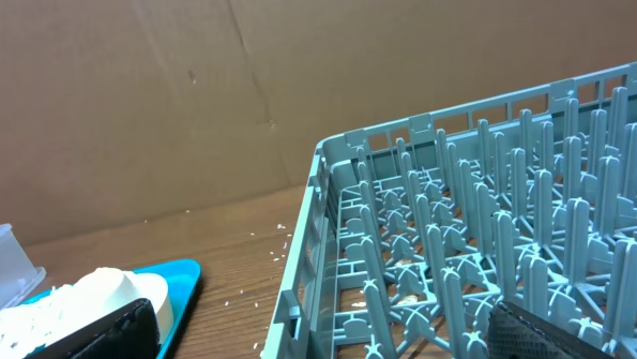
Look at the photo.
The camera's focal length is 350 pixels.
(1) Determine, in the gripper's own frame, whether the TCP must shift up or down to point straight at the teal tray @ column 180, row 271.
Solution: Move down.
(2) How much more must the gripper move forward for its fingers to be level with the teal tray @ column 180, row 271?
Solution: 31 centimeters forward.
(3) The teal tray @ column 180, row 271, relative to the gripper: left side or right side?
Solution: Left, no doubt.
